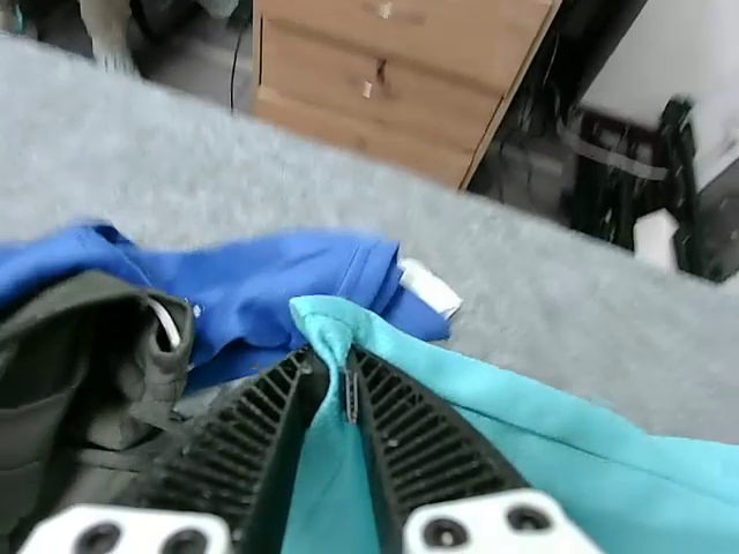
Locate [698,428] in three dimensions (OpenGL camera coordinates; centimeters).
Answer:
(18.4, -8.5, -28.2)

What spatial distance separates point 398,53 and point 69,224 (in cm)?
75.1

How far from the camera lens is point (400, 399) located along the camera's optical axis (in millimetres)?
110

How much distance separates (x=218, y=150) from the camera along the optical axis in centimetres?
36.8

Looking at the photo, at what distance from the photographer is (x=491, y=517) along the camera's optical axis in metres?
0.07

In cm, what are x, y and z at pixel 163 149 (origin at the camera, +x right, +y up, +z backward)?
(-13.2, 8.3, -36.3)

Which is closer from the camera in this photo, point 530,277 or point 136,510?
point 136,510

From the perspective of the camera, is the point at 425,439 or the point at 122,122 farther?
the point at 122,122

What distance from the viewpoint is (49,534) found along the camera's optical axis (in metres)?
0.07

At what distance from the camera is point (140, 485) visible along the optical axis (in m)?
0.08

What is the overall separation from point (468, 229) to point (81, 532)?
303 mm

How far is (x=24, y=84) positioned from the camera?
38.7 cm

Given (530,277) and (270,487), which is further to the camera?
(530,277)

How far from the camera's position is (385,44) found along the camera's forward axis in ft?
3.04

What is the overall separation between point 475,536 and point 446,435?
2.7 centimetres

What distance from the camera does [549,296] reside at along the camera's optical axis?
0.32 metres

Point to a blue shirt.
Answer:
(266, 290)
